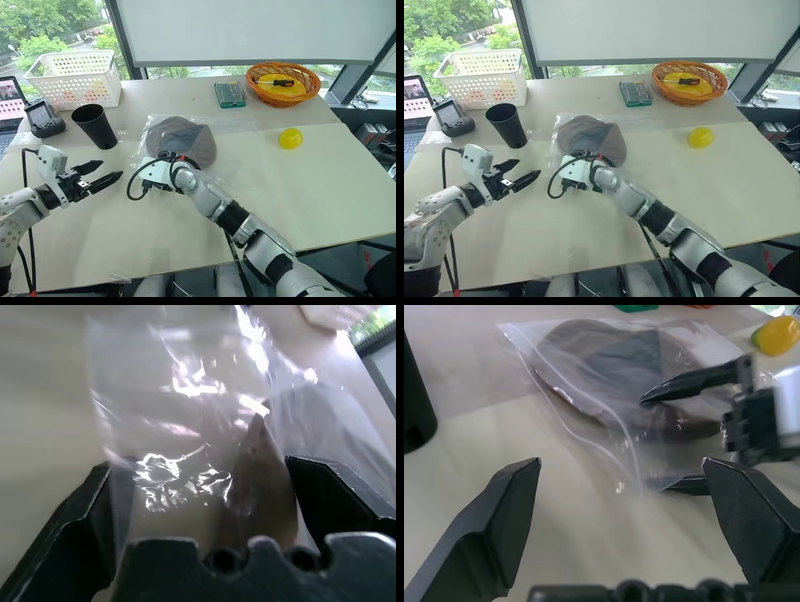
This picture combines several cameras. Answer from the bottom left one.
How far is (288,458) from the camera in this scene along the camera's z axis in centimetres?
9.2

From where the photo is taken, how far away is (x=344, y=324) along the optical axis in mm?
431

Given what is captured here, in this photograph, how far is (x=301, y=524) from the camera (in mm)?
103

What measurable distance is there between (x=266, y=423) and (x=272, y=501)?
4.1 centimetres

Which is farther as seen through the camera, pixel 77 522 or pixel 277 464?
pixel 277 464

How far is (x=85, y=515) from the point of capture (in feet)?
0.198

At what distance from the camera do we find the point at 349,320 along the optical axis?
425mm

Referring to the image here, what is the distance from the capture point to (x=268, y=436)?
10.6 cm

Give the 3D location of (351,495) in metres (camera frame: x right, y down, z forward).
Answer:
(0.041, 0.011, 0.063)

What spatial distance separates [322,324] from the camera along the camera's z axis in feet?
1.317

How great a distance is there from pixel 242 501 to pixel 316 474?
0.096 ft

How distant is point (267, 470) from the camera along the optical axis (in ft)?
0.307

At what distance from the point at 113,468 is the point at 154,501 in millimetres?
19

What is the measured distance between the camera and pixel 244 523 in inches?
3.59

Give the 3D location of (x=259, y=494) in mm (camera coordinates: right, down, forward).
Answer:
(24, 16, 92)

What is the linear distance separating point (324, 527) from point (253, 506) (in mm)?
25

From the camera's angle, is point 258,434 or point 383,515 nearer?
point 383,515

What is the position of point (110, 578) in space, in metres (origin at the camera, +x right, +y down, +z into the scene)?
(-0.024, 0.035, 0.068)

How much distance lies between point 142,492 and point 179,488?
1.5cm

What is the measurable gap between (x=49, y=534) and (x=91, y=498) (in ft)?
0.042

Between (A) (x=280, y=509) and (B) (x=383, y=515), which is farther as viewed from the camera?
(A) (x=280, y=509)
